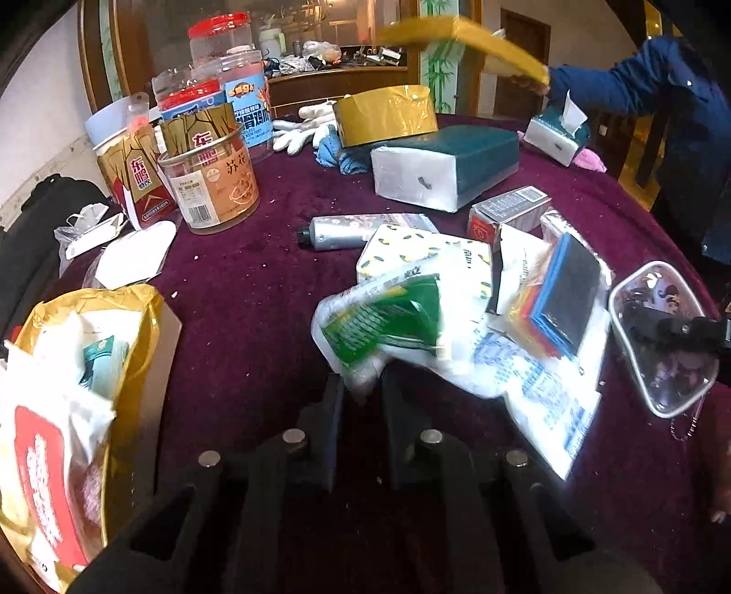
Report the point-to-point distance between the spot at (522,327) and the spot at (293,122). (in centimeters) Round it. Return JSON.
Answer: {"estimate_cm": 40}
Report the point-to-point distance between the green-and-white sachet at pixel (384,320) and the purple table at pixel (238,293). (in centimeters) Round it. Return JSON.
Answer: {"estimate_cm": 11}
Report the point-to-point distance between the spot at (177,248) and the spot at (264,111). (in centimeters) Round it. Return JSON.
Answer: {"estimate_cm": 22}
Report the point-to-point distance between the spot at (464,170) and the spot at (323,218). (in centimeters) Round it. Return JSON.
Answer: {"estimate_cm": 11}
